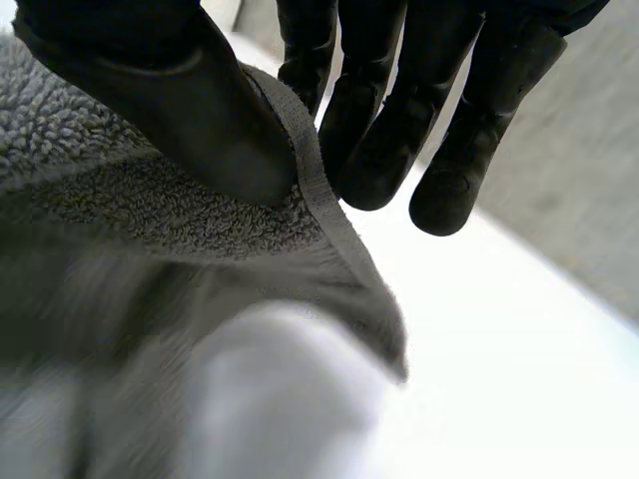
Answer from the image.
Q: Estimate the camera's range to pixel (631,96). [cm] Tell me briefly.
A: From the viewpoint of this photo, pixel (631,96) is 50.7 cm away.
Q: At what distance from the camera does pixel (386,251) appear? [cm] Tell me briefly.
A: Pixel (386,251) sits 38.5 cm from the camera.
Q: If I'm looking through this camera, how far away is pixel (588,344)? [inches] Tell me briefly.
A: The camera sees pixel (588,344) at a depth of 16.7 in.
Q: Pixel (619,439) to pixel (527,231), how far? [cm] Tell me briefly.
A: The straight-line distance between pixel (619,439) and pixel (527,231) is 35.6 cm.
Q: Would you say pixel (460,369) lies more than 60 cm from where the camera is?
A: no
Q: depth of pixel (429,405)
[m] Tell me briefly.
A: From the lens, pixel (429,405) is about 0.256 m away.
